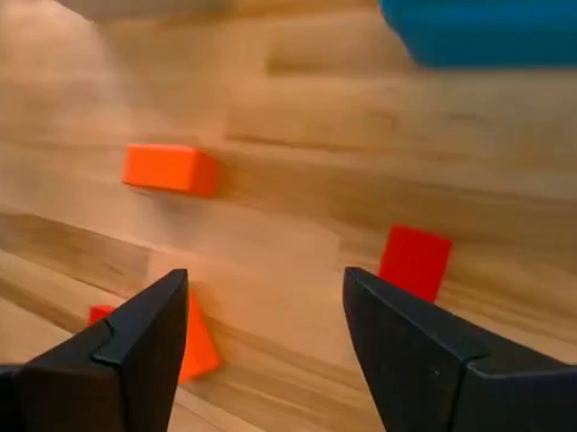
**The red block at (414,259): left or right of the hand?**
From what I can see, right.

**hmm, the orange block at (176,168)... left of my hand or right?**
Confirmed: left.

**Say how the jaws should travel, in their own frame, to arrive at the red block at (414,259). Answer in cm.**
Move the gripper 8.6 cm right, 3.9 cm down and 9.2 cm forward.

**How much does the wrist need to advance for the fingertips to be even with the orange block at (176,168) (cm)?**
It's 15.6 cm.

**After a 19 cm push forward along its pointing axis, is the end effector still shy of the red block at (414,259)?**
No.

